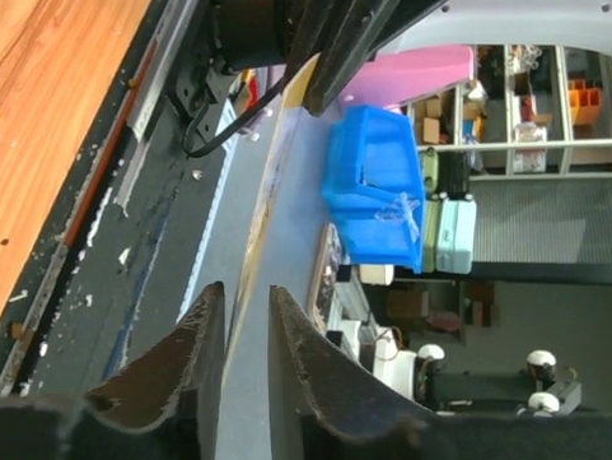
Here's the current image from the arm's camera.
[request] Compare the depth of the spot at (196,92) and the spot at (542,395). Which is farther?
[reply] spot at (542,395)
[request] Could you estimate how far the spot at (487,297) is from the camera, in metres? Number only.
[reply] 4.98
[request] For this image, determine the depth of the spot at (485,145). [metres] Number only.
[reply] 4.53
